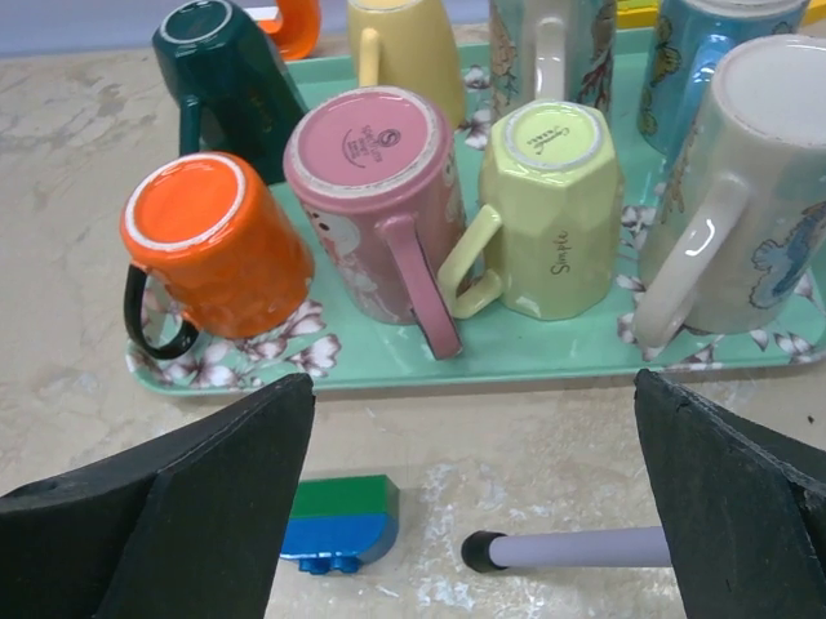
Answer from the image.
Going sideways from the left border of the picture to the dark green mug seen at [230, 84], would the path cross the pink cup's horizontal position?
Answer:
no
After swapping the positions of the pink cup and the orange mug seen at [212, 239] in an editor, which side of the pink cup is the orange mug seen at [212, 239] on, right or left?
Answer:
right
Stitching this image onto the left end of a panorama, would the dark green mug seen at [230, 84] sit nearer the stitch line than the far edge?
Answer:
no
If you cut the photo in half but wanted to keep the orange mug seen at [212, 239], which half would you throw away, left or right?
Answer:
right
